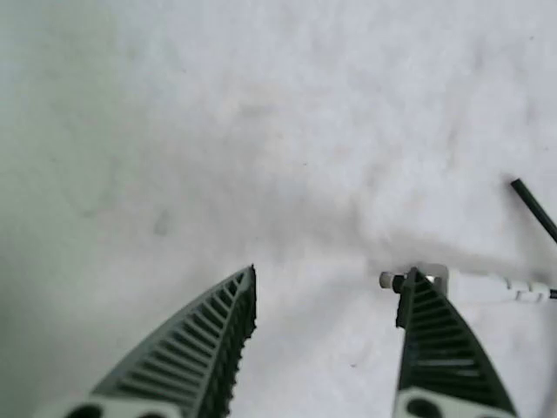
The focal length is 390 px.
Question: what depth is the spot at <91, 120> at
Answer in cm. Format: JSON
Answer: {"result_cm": 13.8}

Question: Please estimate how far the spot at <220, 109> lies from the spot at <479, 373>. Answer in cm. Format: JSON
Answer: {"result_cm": 10.6}

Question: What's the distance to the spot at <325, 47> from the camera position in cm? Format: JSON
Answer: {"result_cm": 13.0}

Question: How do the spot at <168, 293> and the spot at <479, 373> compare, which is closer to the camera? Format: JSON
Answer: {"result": "spot at <479, 373>"}

